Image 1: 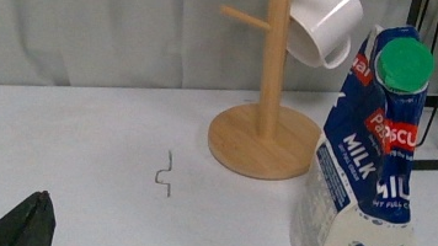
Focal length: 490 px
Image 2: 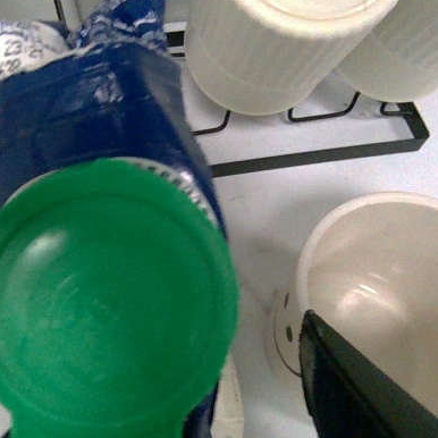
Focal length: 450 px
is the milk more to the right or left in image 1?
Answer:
right
